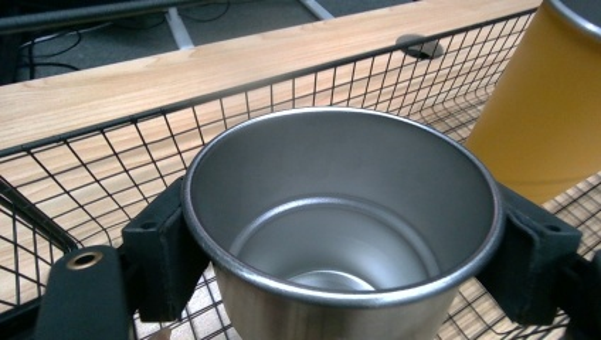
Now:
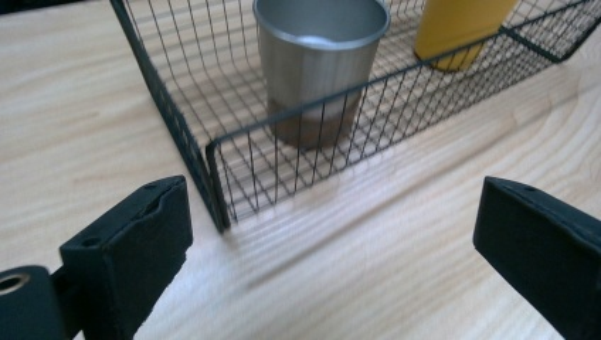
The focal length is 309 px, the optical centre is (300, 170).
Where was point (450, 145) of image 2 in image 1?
out of view
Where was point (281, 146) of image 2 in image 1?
out of view
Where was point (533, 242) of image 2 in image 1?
on the gripper
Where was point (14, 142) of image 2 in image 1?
out of view
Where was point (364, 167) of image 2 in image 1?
out of view
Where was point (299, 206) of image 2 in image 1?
out of view
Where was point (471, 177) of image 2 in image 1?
out of view
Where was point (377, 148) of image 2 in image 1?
out of view
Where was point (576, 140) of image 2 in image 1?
out of view
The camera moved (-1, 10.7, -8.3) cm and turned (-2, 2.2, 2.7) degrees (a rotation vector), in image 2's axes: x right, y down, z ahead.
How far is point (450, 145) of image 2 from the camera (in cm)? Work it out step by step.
Match in image 1: out of view, so can't triangulate
Estimated depth ≈ 23.6 cm
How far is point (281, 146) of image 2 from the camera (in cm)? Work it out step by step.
Match in image 1: out of view, so can't triangulate
Estimated depth ≈ 22.3 cm
